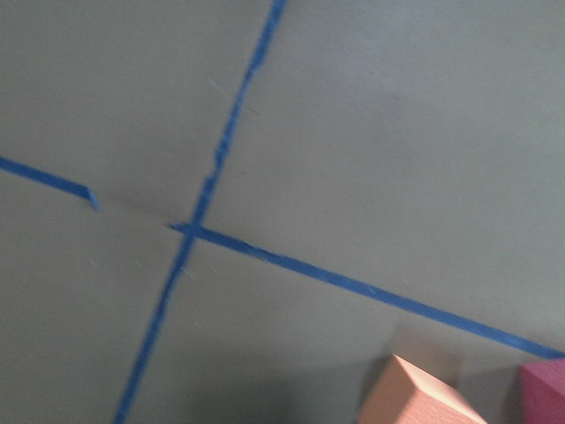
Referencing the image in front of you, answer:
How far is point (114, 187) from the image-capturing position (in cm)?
32.8

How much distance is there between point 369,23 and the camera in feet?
1.065

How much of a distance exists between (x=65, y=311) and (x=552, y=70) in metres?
0.438

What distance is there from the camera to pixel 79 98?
1.067ft

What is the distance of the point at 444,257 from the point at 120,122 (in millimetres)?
282

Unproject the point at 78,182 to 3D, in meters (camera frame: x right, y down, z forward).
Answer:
(-0.165, -0.023, 0.327)

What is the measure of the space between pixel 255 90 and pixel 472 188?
7.54 inches

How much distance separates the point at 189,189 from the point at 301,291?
0.122 m

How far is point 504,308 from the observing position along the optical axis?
0.332 metres

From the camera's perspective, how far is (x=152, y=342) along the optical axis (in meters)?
0.331

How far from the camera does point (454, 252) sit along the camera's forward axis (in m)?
0.331

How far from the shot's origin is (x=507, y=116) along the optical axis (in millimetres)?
328

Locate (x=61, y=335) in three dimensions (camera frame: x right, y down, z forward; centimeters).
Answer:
(-18.0, 10.1, 33.1)

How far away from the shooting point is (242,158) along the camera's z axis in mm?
327

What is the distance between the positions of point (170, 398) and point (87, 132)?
0.225 metres

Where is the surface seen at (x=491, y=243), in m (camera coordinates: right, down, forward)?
(0.168, 0.026, 0.331)

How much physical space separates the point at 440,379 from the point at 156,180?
0.282 meters

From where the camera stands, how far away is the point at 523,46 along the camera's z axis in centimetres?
32.6
